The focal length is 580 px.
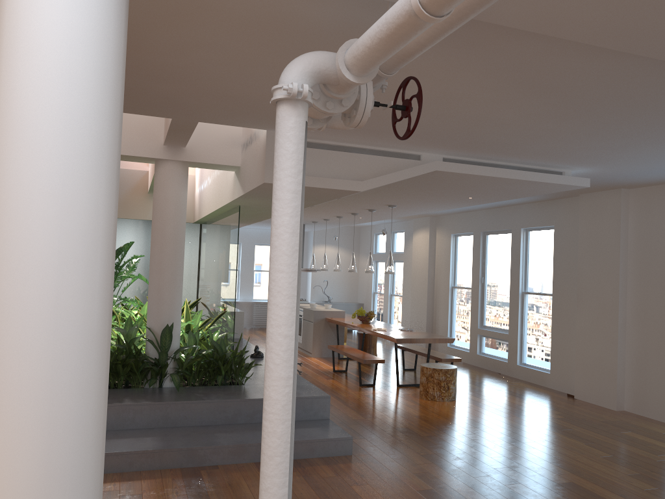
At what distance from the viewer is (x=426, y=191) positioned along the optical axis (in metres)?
6.78

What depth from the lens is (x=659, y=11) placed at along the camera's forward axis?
2.24m

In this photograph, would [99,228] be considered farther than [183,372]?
No

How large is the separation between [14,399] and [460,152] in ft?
15.0

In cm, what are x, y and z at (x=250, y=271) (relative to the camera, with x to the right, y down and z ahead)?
(-209, 57, 1476)

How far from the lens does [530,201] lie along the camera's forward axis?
8.65 m

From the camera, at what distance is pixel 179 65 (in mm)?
3322

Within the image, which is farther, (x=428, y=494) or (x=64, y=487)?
(x=428, y=494)

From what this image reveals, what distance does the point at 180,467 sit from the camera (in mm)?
4423

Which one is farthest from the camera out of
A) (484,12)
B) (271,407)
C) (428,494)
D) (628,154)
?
(628,154)

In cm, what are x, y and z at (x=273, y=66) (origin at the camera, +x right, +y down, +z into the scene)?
(-33, -104, 327)

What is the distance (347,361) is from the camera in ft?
29.2

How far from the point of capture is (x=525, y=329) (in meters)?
8.92

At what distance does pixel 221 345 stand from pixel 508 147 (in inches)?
133

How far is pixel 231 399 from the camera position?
5157 millimetres

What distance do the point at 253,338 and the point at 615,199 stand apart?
7.99 m

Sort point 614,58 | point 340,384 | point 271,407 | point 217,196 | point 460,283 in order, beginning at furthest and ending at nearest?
point 460,283
point 340,384
point 217,196
point 614,58
point 271,407

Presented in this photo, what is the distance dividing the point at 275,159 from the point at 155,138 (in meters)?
4.07

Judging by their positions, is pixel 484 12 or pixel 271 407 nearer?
pixel 271 407

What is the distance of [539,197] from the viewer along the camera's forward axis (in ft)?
26.9

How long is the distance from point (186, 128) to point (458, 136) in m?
2.28

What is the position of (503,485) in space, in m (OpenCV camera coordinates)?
(1.29, 1.77, 4.33)

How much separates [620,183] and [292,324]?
239 inches
